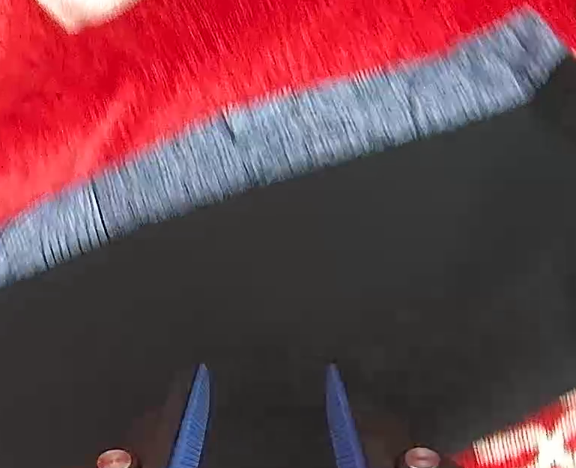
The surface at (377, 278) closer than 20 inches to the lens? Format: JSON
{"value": true}
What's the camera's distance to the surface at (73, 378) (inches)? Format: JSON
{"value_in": 7.4}
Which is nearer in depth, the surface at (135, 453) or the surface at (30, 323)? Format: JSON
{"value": "surface at (135, 453)"}
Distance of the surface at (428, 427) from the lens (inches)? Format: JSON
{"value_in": 6.1}
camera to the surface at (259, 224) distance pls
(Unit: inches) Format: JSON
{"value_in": 7.9}
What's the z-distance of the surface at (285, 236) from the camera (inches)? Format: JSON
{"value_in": 7.7}
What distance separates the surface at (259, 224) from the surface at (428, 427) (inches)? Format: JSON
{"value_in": 4.3}
